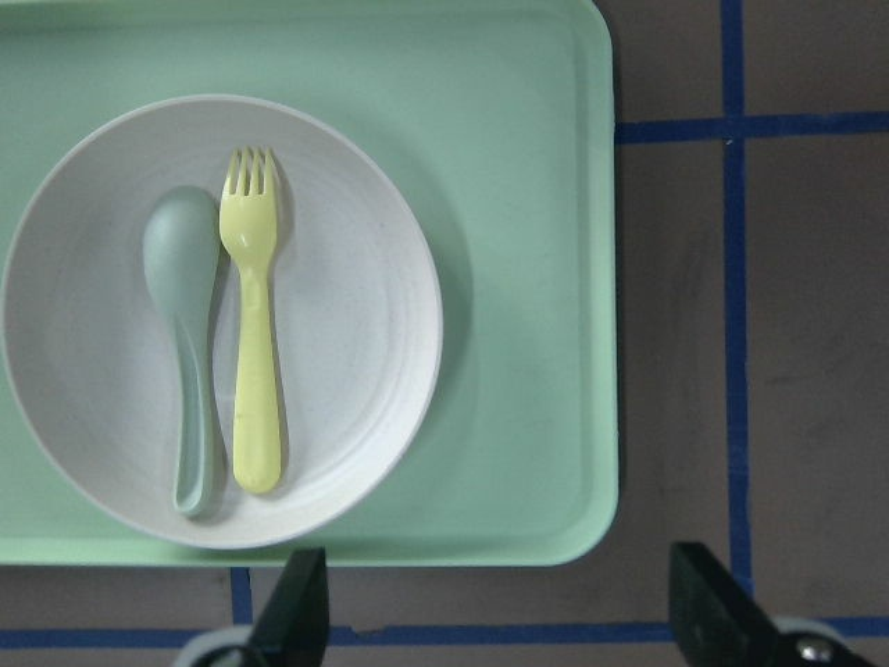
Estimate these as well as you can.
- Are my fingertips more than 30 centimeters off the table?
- no
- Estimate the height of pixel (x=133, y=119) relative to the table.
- It's 2.7 centimeters up.
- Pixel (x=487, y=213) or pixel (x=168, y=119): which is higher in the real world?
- Pixel (x=168, y=119) is higher.
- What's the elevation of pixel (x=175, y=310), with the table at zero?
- It's 1.7 centimeters up.
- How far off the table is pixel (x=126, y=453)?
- Its height is 0.0 centimeters.
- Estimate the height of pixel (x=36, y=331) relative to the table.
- Its height is 2.0 centimeters.
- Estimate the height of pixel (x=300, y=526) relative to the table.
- Its height is 2.5 centimeters.
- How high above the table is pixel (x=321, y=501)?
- Its height is 1.8 centimeters.
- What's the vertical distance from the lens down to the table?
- The camera is at 30.7 centimeters.
